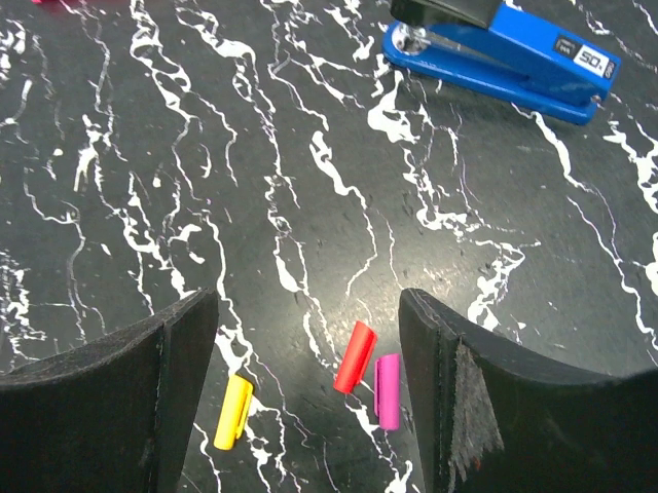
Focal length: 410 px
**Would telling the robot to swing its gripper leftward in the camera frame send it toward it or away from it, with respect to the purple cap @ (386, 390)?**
away from it

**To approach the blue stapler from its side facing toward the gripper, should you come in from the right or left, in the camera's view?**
left

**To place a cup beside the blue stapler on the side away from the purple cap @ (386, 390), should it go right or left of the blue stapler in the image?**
right

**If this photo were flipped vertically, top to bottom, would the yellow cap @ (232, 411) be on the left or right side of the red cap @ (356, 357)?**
left

